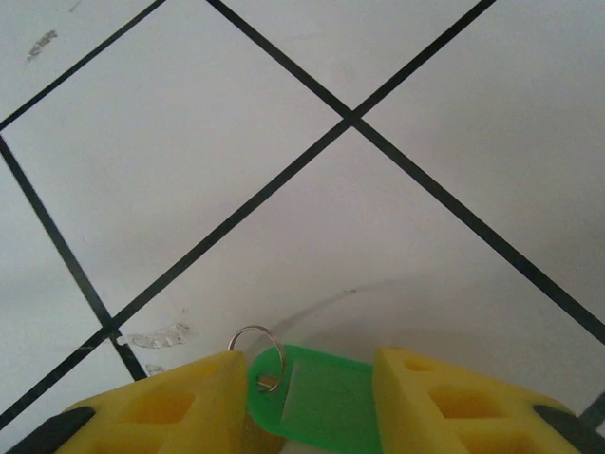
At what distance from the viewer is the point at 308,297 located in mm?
106

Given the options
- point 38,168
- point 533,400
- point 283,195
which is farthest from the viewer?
point 38,168

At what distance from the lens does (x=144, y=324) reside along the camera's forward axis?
0.11 m

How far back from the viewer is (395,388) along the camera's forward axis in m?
0.07

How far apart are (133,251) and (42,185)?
0.160 feet

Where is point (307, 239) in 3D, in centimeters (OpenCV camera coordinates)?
(0.1, 0.4, 11.2)

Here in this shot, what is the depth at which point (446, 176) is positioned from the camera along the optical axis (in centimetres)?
11.1

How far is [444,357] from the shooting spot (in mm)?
96

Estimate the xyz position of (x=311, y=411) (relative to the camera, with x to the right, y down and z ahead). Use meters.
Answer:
(0.002, 0.048, 0.096)

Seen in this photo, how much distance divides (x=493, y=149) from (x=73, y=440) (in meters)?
0.12

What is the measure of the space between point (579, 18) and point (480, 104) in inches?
1.73

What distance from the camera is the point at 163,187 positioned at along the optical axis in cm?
12.6

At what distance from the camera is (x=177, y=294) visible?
0.11 meters

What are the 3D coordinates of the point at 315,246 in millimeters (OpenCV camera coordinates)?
(4, 6, 111)

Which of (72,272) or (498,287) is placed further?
(72,272)

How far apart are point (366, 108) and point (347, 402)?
8.8 cm

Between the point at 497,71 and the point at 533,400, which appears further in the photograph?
the point at 497,71

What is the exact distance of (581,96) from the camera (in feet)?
0.36

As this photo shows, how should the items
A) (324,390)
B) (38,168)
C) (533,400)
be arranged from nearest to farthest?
(533,400), (324,390), (38,168)

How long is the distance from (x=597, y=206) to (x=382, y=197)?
57mm

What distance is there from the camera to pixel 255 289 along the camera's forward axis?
0.360ft

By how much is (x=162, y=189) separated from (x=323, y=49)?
0.07 m

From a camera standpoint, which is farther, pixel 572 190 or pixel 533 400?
pixel 572 190
